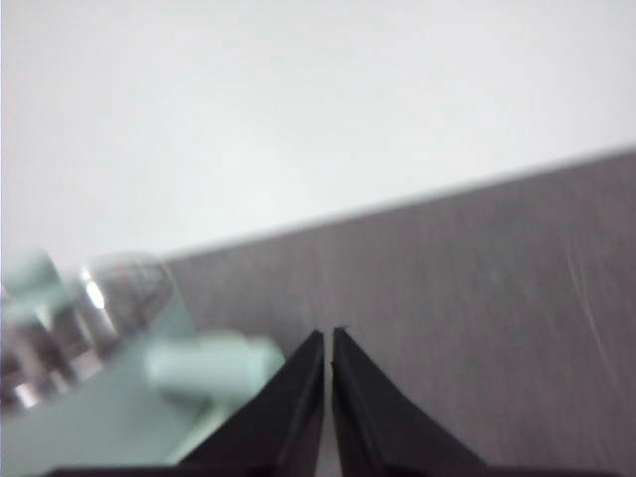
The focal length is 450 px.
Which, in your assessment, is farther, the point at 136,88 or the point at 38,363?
the point at 136,88

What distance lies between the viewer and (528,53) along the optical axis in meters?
0.652

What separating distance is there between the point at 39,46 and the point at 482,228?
28.61 inches

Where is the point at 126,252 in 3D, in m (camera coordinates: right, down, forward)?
(-0.373, 0.030, 0.844)

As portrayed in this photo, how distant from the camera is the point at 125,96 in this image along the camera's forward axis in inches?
28.65

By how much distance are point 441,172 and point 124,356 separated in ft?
1.931

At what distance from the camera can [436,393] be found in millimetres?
349

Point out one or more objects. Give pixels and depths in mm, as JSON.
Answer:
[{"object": "blurred pot handle", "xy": [210, 363], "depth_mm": 256}]

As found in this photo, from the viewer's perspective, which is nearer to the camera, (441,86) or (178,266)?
(441,86)

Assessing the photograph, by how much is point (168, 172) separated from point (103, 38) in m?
0.223

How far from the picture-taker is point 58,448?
251mm

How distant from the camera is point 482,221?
60.4 cm

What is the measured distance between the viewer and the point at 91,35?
0.693 meters

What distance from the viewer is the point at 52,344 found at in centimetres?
29.5

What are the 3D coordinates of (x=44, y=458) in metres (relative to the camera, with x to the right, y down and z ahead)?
(-0.158, 0.125, 0.251)

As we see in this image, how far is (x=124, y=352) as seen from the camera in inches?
10.32

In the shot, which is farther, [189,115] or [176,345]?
[189,115]

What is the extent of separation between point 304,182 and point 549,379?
0.512 metres
